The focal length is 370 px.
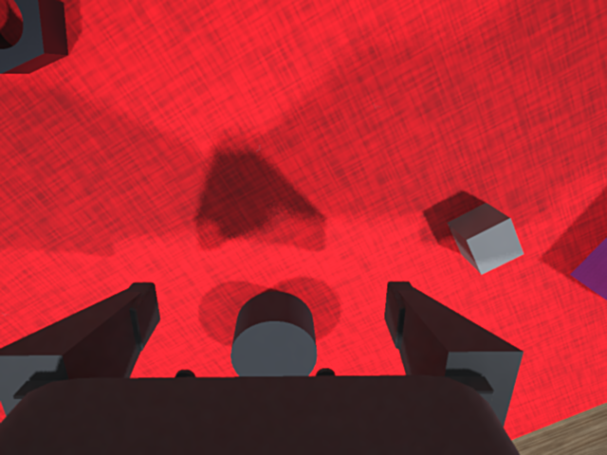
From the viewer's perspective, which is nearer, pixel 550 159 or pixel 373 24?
pixel 373 24

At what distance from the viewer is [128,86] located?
0.508 feet

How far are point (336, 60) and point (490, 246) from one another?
10.8 centimetres

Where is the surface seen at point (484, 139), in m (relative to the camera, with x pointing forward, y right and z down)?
(0.172, 0.084, -0.041)

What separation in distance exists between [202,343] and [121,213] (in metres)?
0.084

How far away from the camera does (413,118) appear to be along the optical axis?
16.6 centimetres

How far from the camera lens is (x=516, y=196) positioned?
18.4 cm

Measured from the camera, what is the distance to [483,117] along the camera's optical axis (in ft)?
0.550

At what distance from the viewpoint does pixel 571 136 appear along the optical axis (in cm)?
17.3

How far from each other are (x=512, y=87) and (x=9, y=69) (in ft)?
0.662

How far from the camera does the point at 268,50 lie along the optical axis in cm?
15.2

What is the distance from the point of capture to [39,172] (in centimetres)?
16.7

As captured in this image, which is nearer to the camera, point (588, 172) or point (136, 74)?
point (136, 74)

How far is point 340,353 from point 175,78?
0.167 m

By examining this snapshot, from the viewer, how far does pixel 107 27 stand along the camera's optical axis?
0.479 feet

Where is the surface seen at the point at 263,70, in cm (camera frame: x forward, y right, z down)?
(15.5, -1.7, -6.6)

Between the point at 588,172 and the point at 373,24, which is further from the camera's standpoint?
the point at 588,172
